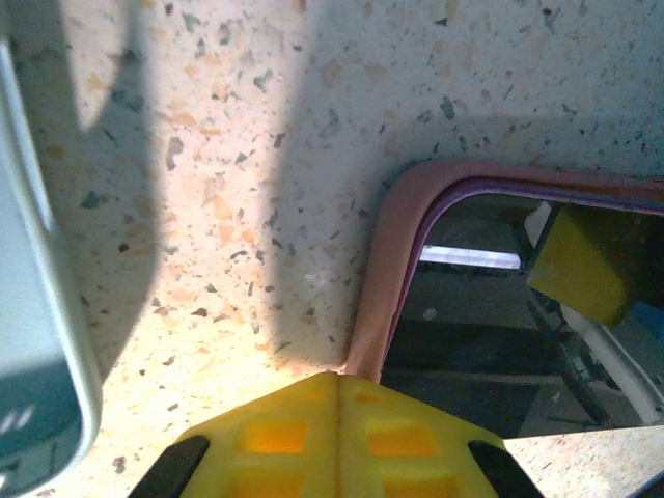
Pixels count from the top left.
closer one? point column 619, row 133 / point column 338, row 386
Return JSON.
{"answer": "point column 338, row 386"}
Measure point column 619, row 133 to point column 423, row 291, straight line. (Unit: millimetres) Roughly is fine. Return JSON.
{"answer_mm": 77}
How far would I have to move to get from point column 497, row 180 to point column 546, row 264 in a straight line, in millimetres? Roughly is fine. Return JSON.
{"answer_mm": 41}
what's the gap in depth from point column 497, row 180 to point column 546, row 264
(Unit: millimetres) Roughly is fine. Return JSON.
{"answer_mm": 27}
